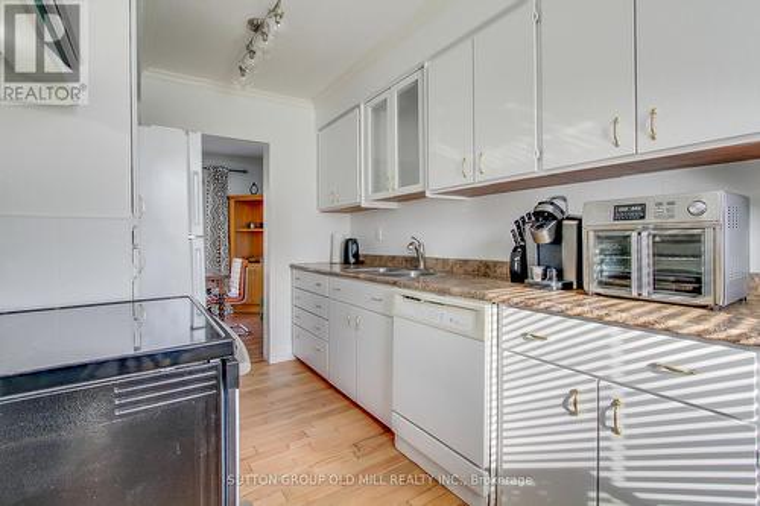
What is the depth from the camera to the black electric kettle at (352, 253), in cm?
339.1
